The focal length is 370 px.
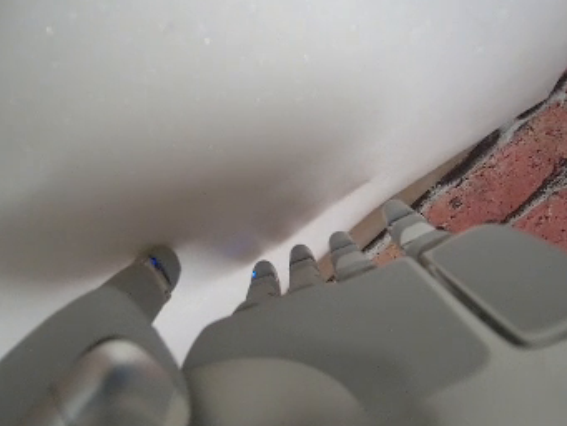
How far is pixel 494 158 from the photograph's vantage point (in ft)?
1.458

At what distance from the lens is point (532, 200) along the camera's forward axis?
426mm

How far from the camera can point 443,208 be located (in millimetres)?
457

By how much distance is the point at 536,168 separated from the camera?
0.428 m

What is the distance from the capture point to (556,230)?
1.358 feet

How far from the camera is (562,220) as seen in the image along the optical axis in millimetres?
413
